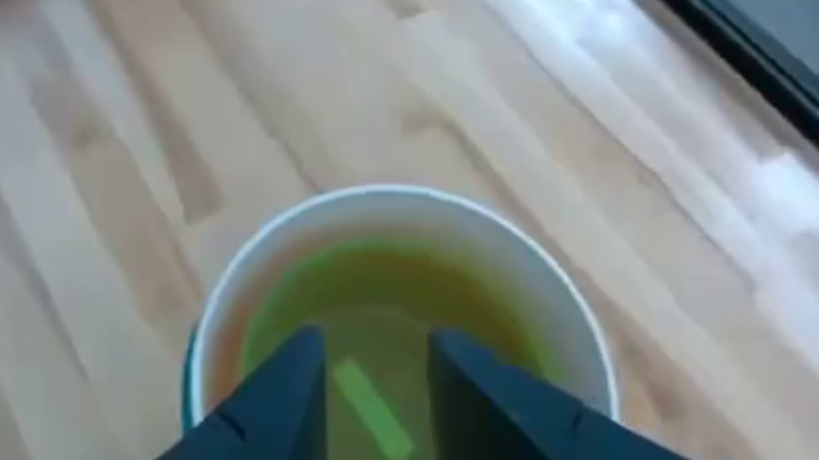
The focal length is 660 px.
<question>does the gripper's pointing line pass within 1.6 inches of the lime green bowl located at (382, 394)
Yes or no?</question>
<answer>no</answer>
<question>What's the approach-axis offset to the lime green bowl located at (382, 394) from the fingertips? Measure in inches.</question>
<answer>5.6 inches</answer>
